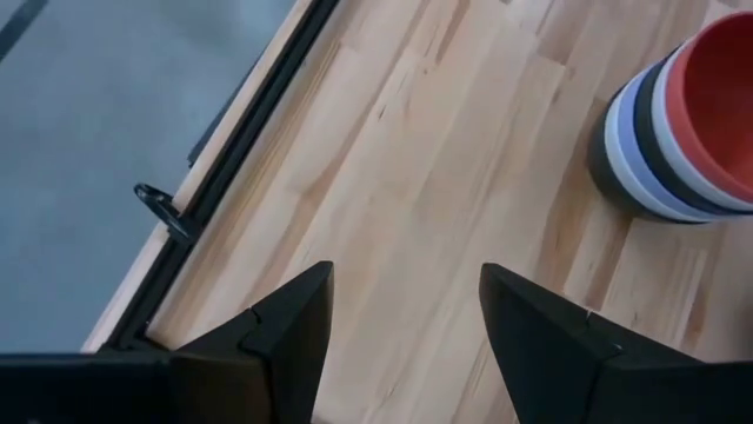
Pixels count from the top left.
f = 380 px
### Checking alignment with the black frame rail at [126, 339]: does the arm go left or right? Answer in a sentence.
Relative to the gripper, the black frame rail at [126, 339] is on the left.

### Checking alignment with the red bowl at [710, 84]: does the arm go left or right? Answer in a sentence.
Relative to the gripper, the red bowl at [710, 84] is on the right.

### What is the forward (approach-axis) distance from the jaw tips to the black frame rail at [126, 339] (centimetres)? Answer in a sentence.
Ignoring sideways offset, the black frame rail at [126, 339] is ahead of the fingertips along the gripper's axis by 19.9cm.

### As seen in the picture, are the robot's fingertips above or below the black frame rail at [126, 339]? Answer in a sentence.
In the picture, the robot's fingertips are above the black frame rail at [126, 339].

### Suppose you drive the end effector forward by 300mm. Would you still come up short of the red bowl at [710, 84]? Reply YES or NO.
NO

